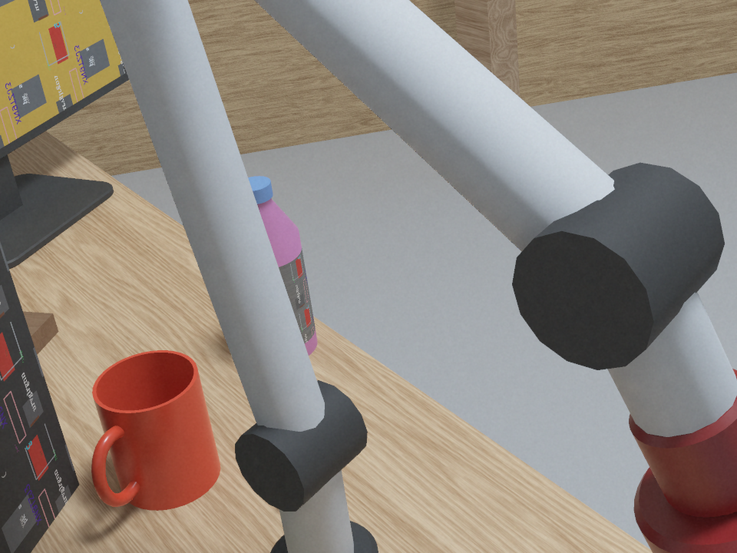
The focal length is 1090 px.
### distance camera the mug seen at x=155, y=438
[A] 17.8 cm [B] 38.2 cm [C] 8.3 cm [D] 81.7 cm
D

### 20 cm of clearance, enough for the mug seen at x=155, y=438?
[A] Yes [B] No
A

